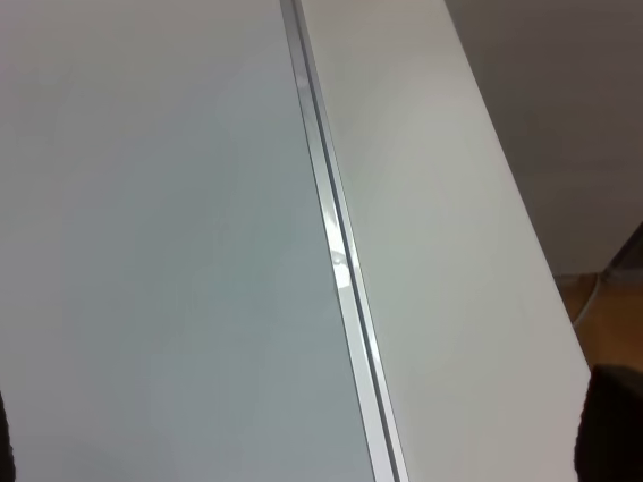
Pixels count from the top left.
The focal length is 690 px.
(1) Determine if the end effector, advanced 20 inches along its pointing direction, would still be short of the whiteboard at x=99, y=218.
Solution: no
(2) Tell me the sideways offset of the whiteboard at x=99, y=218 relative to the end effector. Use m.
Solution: left 0.113 metres
